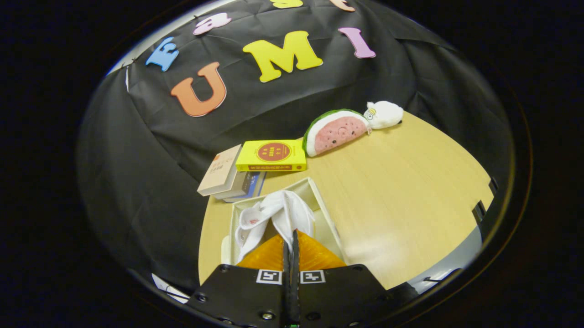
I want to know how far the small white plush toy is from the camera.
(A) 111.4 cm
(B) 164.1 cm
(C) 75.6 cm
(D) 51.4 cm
D
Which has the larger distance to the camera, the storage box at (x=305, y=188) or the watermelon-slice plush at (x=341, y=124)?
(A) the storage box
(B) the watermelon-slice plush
B
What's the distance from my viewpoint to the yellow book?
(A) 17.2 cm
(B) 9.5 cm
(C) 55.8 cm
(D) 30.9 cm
C
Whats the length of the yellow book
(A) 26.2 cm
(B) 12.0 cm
A
